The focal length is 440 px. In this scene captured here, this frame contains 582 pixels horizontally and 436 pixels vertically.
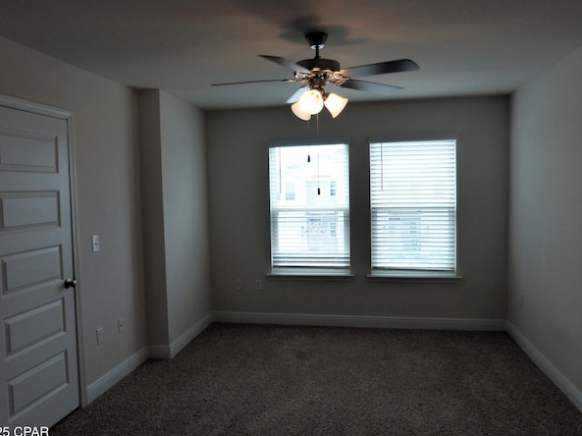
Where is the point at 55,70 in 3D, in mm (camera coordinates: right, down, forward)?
(-1633, -1024, 3045)

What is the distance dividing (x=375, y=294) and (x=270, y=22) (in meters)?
3.38

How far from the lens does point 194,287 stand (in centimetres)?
485

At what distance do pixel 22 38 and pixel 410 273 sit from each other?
4.11 m

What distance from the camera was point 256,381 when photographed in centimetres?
367

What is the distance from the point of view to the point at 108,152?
3633 mm

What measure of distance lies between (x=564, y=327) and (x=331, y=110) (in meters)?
2.43

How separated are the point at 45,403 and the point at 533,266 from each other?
4.05 meters

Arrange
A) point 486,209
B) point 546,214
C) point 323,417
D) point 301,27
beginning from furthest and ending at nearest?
point 486,209 > point 546,214 > point 323,417 > point 301,27

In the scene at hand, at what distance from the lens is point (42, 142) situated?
2.91 m

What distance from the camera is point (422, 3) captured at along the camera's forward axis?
7.50ft

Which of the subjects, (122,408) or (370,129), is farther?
(370,129)

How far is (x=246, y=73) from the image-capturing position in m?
3.58

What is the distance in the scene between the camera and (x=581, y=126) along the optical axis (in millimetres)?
3113

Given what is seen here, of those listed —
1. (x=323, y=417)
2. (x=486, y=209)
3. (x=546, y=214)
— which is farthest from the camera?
(x=486, y=209)

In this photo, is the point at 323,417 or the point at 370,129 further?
the point at 370,129

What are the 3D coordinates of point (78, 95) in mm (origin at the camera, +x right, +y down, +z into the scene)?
(-1587, -910, 3274)

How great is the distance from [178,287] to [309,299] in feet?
5.10

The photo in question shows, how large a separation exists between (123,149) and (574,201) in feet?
11.8

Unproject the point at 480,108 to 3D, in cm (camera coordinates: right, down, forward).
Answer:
(200, -116, 473)

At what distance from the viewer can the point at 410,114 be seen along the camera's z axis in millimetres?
4843

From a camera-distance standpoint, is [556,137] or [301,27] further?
[556,137]

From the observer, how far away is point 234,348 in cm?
444
